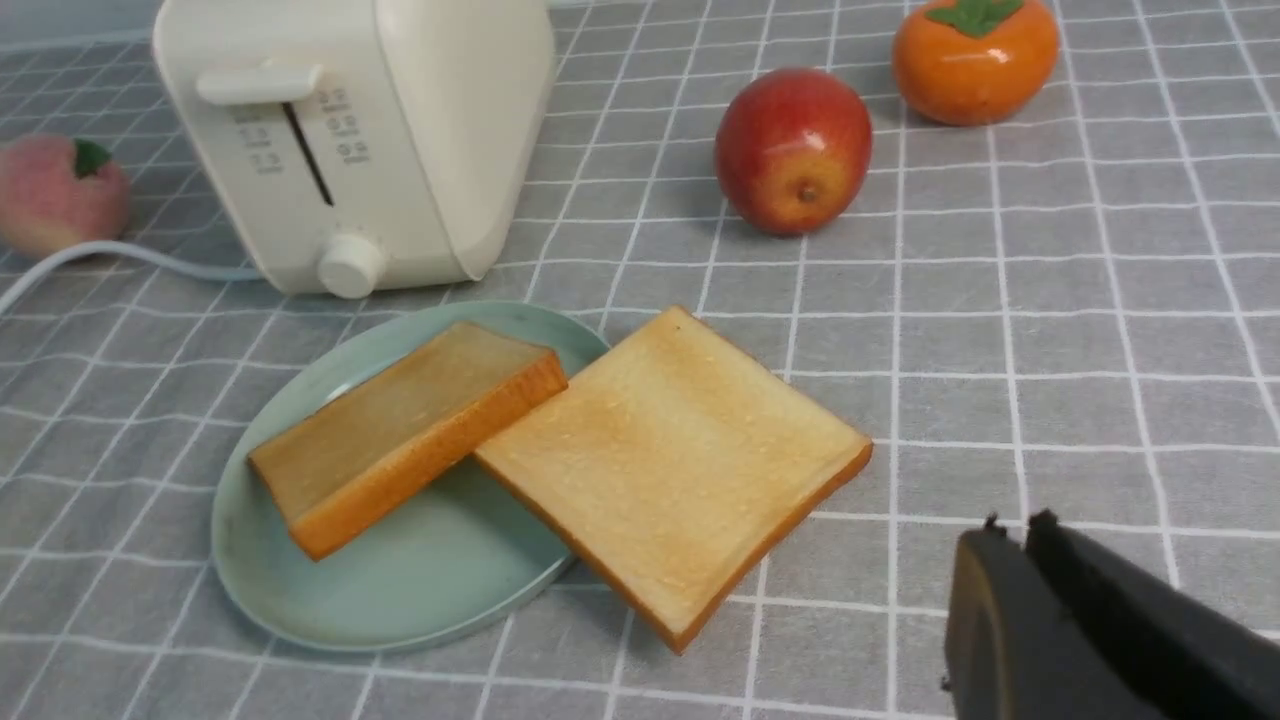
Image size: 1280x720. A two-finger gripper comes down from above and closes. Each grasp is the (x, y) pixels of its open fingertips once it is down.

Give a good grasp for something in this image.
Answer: [[704, 162], [882, 134]]

